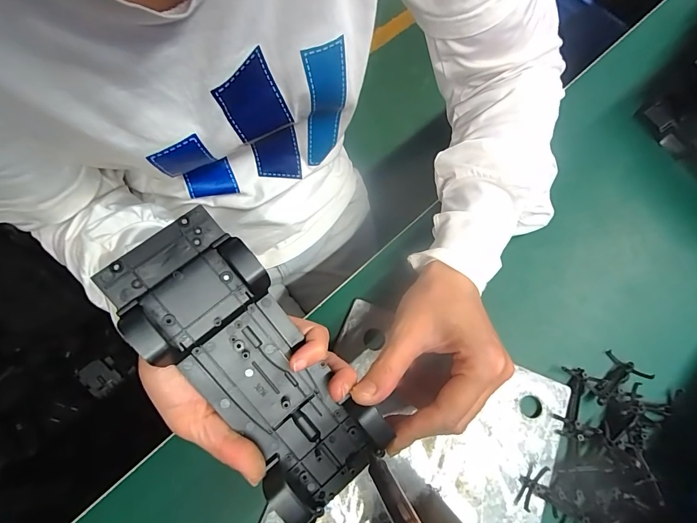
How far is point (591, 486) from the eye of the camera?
0.283 m

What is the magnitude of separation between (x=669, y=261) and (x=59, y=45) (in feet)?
1.634

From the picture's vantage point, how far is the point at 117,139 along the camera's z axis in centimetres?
23.7

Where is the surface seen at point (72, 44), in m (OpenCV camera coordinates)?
(-0.143, -0.112, 0.194)

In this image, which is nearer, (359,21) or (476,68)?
(359,21)

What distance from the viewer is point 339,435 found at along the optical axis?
23.5 centimetres

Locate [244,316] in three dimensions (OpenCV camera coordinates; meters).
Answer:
(-0.064, 0.034, 0.227)

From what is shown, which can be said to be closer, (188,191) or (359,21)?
(359,21)

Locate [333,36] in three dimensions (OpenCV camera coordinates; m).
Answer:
(-0.010, -0.152, 0.254)

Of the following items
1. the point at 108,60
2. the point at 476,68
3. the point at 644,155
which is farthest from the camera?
the point at 644,155

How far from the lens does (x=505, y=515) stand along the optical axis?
279mm

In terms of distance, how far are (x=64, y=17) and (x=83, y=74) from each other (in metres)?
0.028

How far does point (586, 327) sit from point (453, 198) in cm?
17.0

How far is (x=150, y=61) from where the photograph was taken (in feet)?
0.716

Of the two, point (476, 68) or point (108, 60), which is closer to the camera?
point (108, 60)

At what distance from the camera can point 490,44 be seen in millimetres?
305

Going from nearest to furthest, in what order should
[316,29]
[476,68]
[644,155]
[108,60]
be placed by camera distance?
[108,60] → [316,29] → [476,68] → [644,155]

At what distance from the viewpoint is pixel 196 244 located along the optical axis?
8.66 inches

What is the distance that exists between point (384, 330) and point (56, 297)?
779 millimetres

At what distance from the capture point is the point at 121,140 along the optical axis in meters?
0.239

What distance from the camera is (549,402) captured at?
1.006 feet

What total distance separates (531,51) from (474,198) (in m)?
0.140

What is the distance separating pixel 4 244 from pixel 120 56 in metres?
0.796
